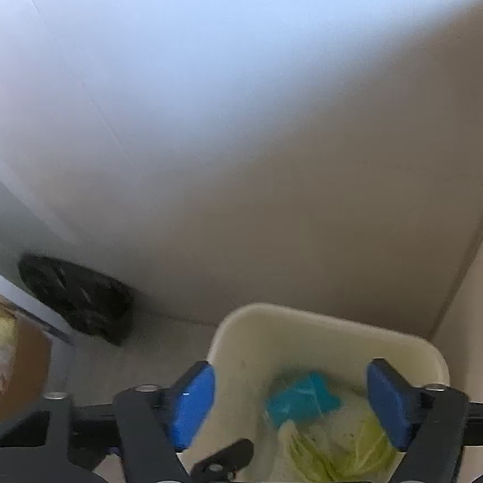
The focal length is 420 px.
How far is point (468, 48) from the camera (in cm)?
18.0
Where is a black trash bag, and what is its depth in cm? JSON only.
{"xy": [79, 296], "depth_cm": 81.1}
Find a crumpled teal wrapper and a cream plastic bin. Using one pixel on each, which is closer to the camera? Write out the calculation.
Crumpled teal wrapper: pixel (300, 397), depth ≈ 46.8 cm
Cream plastic bin: pixel (235, 347), depth ≈ 40.0 cm
Comparison: 40.0 < 46.8
Answer: cream plastic bin
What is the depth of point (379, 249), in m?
0.396
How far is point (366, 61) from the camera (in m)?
0.206
